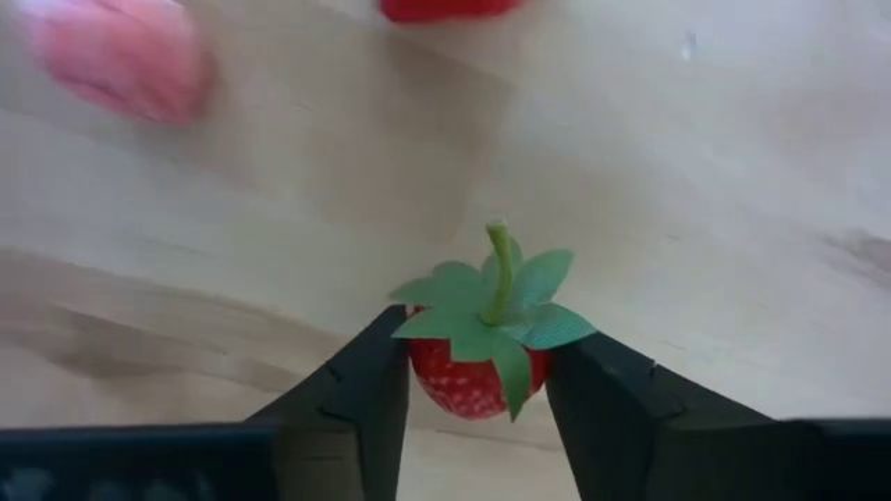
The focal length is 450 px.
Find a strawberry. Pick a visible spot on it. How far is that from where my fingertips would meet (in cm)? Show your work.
Where the fingertips would meet: at (487, 328), depth ≈ 10.9 cm
Strawberry: at (483, 327), depth ≈ 9.3 cm
Ahead = object depth − fingertip depth = 9.3 − 10.9 = -1.6 cm
Right of the fingertips ≈ -0.2 cm
Down from the fingertips ≈ -0.3 cm
Distance = √(ahead² + right² + down²) = √((-1.6)² + (-0.2)² + (-0.3)²) = 1.6 cm
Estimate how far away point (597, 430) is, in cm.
7.6
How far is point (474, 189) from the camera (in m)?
0.109
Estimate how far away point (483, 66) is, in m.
0.100
